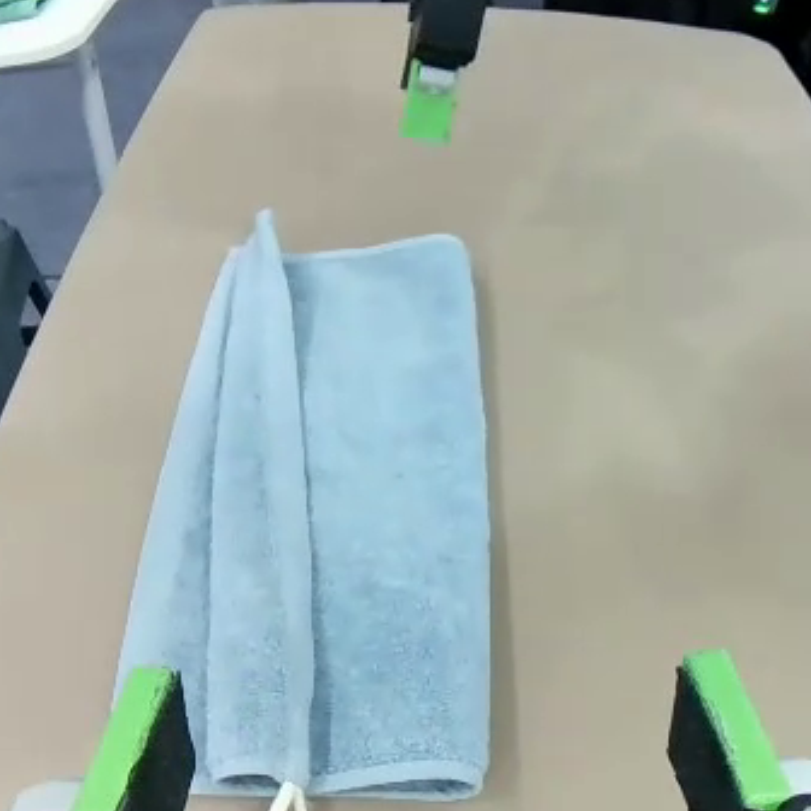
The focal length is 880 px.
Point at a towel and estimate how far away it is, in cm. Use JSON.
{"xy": [312, 594], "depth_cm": 39.3}
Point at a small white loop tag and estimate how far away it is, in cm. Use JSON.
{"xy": [290, 800], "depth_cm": 33.4}
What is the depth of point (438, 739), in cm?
34.2
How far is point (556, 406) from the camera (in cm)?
47.9
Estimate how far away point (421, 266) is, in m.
0.535
